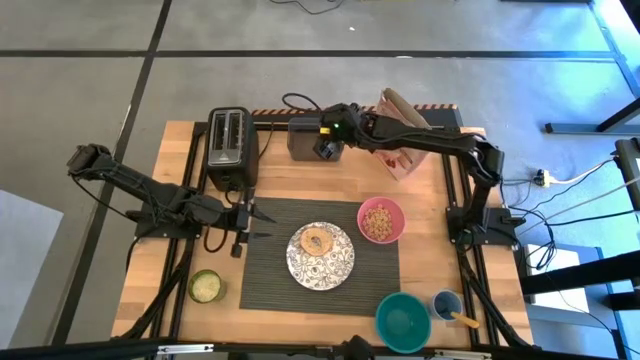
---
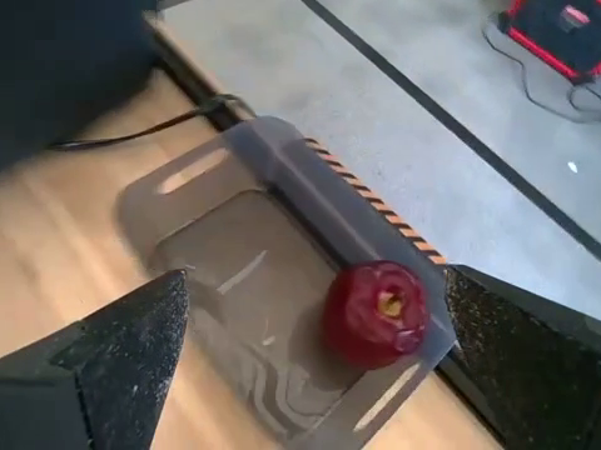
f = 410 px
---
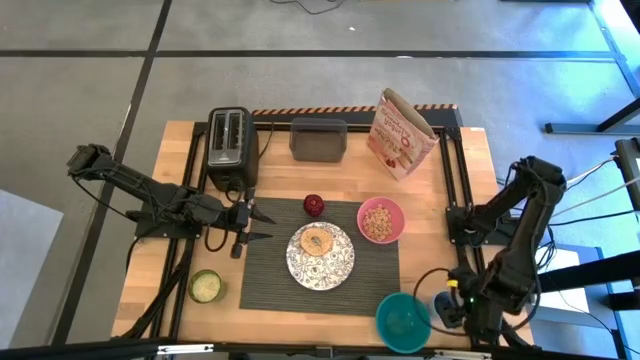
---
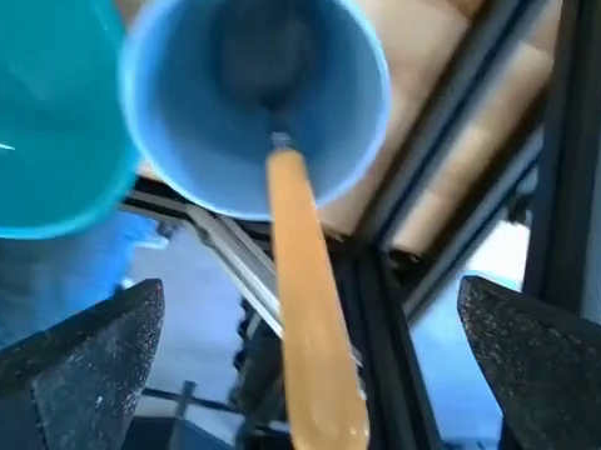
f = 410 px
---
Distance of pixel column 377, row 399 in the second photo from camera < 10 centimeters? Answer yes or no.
No

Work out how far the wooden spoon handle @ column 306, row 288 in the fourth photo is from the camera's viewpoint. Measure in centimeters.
11.4 centimeters

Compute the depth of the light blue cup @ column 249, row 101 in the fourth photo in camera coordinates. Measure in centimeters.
19.0 centimeters

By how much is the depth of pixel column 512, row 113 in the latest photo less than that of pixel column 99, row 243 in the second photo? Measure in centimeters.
9.1 centimeters

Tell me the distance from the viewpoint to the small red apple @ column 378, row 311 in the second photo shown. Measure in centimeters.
24.0 centimeters

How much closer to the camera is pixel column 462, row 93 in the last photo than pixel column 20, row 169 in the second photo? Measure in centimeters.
10.7 centimeters

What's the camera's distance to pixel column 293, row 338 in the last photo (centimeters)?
11.0 centimeters

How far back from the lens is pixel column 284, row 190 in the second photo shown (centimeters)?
33.9 centimeters

